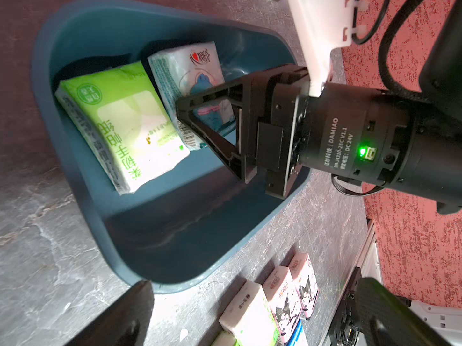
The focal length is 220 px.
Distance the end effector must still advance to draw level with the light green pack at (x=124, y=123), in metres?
0.076 m

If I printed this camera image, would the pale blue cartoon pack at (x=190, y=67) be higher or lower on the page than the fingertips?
higher

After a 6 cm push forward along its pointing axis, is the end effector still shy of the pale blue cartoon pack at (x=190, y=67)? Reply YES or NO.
YES

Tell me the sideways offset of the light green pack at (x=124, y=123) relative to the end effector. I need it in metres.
0.086 m left

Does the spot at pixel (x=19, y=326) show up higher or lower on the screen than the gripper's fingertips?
lower

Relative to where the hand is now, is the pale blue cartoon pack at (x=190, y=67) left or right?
left

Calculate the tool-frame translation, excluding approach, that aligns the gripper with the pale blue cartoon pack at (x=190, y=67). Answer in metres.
0.048 m left, 0.078 m up

